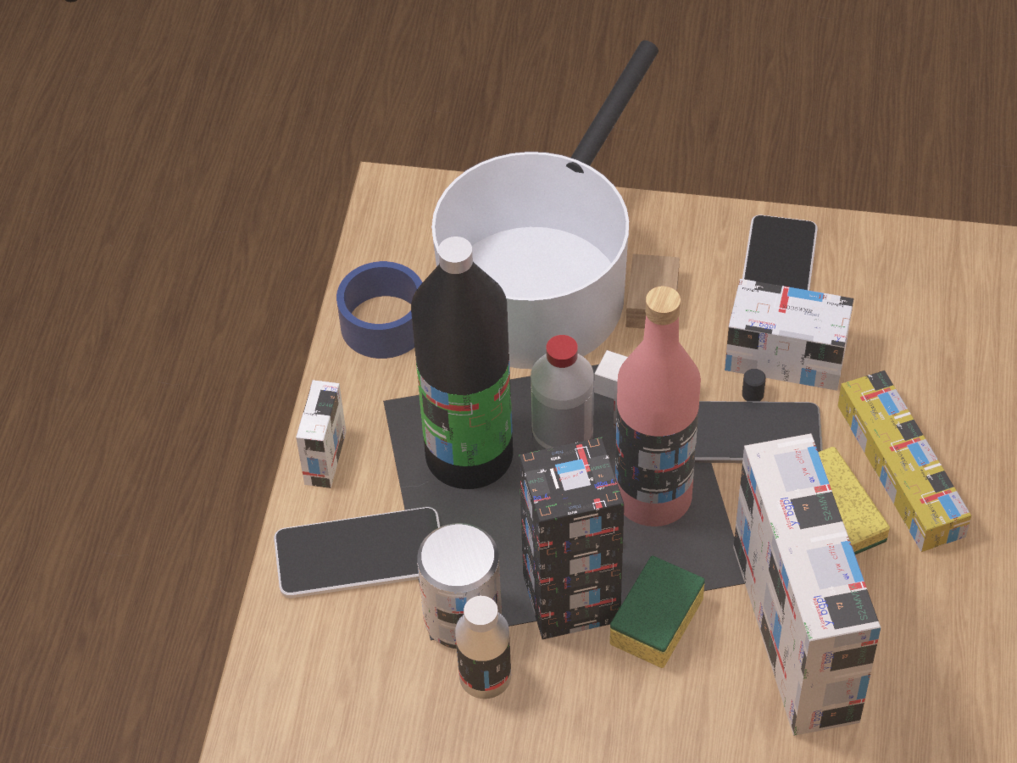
Seen from the camera, the bottle seen at (562, 395) lies at a depth of 2.05 m.
The camera sees the pot seen at (549, 232) at a depth of 2.31 m.
Judging by eye, pixel (602, 161) is 3.41 m from the camera.
